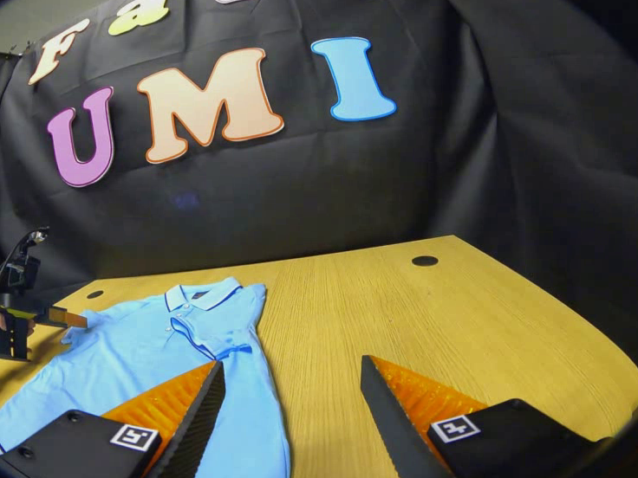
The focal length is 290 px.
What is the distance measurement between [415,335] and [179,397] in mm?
289

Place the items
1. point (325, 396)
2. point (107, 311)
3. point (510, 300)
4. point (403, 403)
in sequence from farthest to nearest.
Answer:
1. point (107, 311)
2. point (510, 300)
3. point (325, 396)
4. point (403, 403)

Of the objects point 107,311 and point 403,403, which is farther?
point 107,311

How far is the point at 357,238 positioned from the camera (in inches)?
27.32

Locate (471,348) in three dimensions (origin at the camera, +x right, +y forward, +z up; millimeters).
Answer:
(178, 259, -138)

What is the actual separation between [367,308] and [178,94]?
70.6cm

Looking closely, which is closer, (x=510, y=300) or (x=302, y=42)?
(x=510, y=300)

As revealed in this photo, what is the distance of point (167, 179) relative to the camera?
24.04 inches

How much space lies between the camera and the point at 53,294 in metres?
0.628

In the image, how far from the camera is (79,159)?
53.7cm

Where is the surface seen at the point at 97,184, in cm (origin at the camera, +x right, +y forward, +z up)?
(-60.6, 57.6, 18.2)

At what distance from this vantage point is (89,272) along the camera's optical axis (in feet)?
2.155

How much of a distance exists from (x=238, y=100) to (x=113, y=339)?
64.6 centimetres

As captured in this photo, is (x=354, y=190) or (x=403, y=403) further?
(x=354, y=190)

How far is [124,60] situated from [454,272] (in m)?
1.040

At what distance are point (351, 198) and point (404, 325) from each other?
15.80 inches

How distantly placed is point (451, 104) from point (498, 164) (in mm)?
230

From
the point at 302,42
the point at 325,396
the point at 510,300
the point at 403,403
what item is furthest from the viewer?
the point at 302,42

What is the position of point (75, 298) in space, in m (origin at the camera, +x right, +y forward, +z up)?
(-0.670, 0.535, -0.186)

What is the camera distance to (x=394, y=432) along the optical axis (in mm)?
82

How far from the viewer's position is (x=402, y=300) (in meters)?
0.402

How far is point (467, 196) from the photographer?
0.675 meters

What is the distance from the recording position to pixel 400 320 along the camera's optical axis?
0.349 meters
